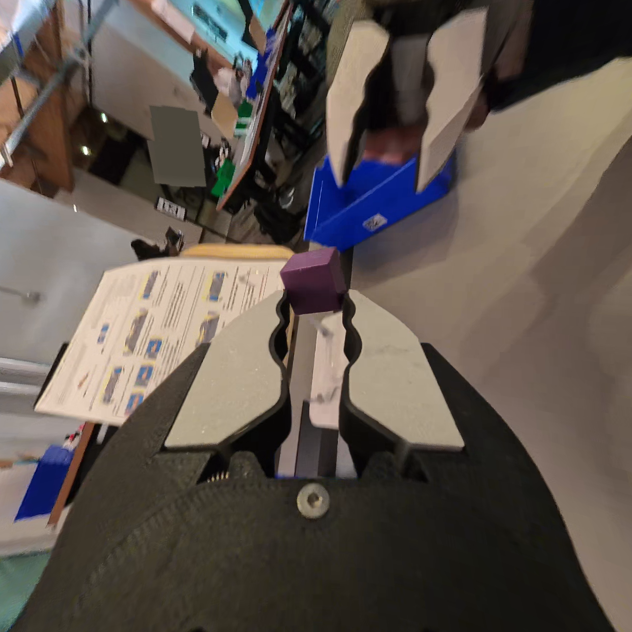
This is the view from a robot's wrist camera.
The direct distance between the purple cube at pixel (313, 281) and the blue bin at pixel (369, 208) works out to 417 mm.
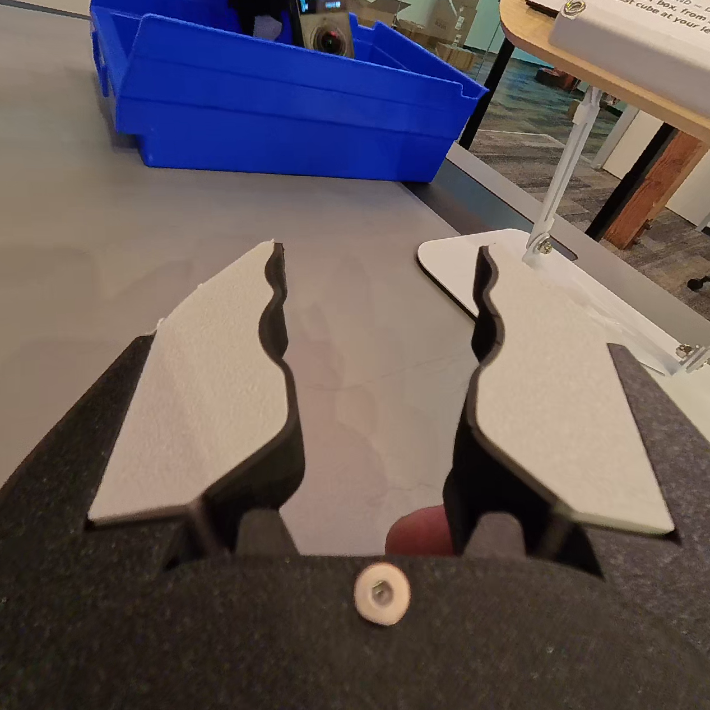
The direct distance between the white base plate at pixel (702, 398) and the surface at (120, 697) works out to 367 mm.
